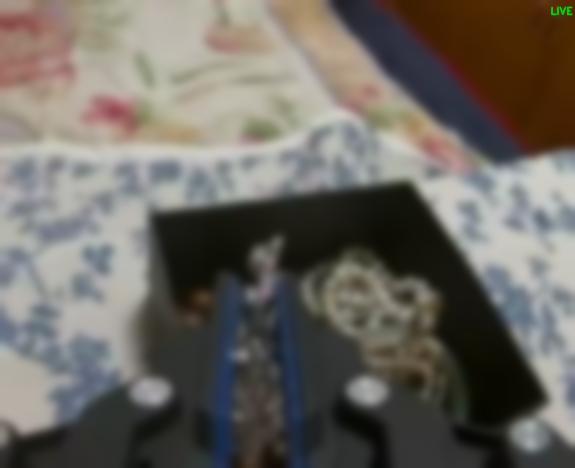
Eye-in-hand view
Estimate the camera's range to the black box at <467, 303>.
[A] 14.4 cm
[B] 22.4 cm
[B] 22.4 cm

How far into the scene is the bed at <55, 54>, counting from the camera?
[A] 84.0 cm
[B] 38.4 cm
[A] 84.0 cm

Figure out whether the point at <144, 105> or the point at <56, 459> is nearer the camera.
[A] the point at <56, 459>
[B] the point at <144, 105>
[A] the point at <56, 459>

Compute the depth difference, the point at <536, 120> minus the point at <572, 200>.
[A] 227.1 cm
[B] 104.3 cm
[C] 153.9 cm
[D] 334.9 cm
[B] 104.3 cm

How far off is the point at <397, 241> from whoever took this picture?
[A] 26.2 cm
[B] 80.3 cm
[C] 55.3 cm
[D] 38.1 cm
[A] 26.2 cm

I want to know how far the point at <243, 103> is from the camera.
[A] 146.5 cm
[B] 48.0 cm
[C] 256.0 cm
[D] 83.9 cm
[D] 83.9 cm

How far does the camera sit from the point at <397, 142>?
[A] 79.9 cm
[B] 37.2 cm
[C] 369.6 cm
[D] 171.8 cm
[A] 79.9 cm

